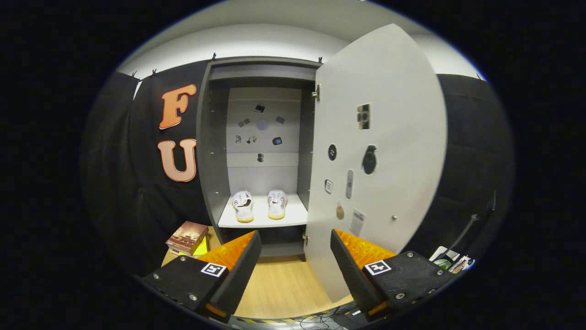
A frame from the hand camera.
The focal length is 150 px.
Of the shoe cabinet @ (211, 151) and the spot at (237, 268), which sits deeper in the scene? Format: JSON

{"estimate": "shoe cabinet @ (211, 151)"}

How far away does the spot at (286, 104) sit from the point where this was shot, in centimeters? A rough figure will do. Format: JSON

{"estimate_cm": 64}

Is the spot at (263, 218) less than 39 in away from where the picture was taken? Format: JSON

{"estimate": true}

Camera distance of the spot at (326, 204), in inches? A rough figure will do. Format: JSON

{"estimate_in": 14}

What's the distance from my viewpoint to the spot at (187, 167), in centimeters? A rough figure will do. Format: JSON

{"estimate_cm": 72}

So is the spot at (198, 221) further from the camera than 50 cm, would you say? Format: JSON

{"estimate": true}

